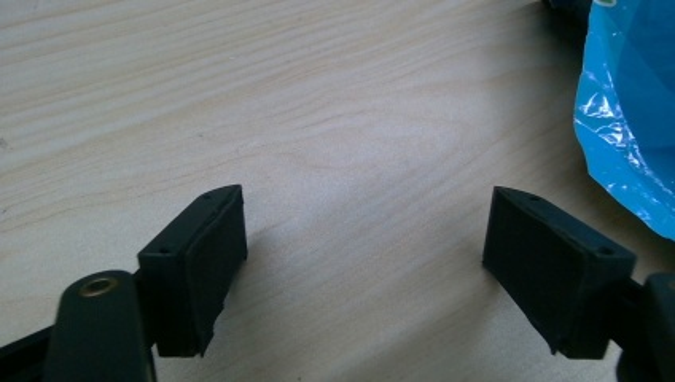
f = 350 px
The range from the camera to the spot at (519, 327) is 9.6cm.
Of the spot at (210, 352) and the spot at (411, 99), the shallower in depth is the spot at (210, 352).
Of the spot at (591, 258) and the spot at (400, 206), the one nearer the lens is the spot at (591, 258).
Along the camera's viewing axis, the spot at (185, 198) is 11.4cm out.
